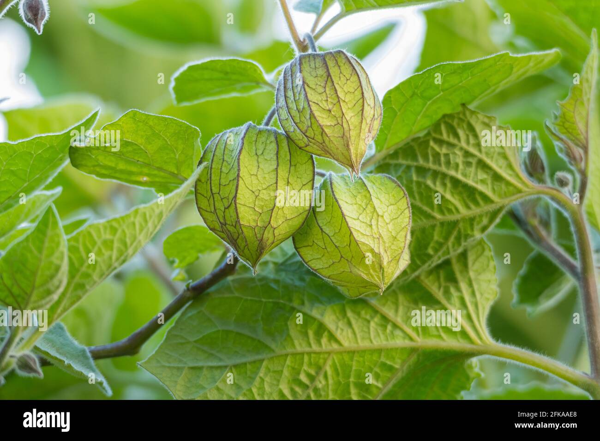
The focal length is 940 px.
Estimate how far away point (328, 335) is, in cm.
28.4
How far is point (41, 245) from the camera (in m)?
0.244
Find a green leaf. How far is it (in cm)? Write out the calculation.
Location: (329, 336)
Opposite edges: (141, 363), (482, 322)
Apparent span = sqrt((482 - 141)**2 + (363 - 322)**2) = 343 px
Physical span ~ 10.3 cm
Distance from the camera = focal length * physical span / apparent span = 940 * 10.3 / 343 = 28.2 cm
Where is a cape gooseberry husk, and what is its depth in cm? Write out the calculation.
Location: (254, 189)
Opposite edges: (253, 269), (255, 125)
Apparent span = sqrt((255 - 253)**2 + (269 - 125)**2) = 144 px
Physical span ~ 3.7 cm
Distance from the camera = focal length * physical span / apparent span = 940 * 3.7 / 144 = 24.2 cm
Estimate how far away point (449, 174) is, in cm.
28.5
